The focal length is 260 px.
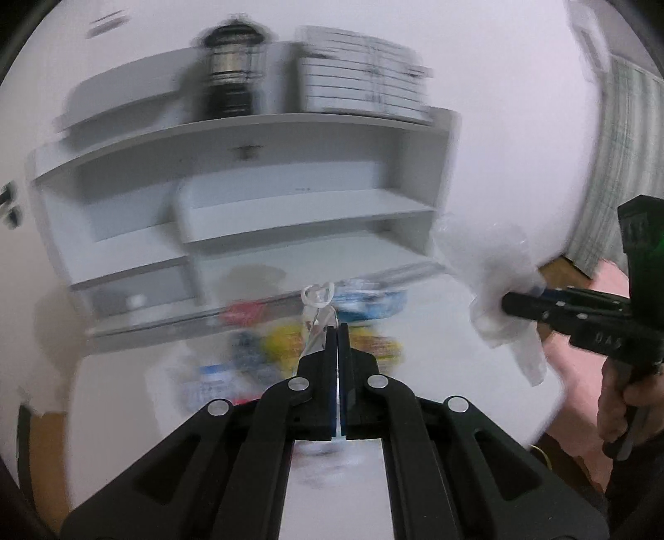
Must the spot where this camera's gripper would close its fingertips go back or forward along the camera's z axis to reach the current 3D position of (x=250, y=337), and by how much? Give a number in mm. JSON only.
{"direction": "forward", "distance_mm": 166}

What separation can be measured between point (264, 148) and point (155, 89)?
0.787 feet

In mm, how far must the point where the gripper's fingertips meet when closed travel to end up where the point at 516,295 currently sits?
138

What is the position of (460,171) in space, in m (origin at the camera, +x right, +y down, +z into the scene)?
(0.411, -0.316, 0.706)

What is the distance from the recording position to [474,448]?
0.145 ft

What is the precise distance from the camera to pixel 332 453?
0.763ft

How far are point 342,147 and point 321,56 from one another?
0.20 meters

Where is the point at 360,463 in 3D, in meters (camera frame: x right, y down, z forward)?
(0.031, 0.214, 0.223)

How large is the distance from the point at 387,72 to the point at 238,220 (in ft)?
1.29

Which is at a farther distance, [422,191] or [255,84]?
[422,191]

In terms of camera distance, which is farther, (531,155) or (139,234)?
(531,155)

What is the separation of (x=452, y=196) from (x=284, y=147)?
58.0 centimetres

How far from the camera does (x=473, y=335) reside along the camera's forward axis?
0.38 meters

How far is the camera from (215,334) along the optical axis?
0.36 meters

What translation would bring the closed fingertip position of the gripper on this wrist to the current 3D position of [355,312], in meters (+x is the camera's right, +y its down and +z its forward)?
(0.033, 0.027, 0.238)

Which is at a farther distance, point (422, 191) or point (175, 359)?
point (422, 191)

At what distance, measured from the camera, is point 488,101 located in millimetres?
586

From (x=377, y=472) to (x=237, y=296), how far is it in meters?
0.35

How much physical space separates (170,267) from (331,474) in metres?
0.37

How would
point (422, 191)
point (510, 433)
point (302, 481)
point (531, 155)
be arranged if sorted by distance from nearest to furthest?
point (302, 481)
point (510, 433)
point (422, 191)
point (531, 155)

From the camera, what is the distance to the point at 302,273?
0.49 metres

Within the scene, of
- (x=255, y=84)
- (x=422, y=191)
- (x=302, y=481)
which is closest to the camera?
(x=302, y=481)

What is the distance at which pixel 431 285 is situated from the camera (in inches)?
19.20

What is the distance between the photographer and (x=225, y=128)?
0.38 meters

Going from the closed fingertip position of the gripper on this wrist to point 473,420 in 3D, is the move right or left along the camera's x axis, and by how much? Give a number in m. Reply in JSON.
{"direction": "right", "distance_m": 0.040}

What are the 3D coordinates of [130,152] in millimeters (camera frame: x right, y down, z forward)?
(-364, -211, 313)

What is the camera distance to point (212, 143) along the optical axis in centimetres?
38.2
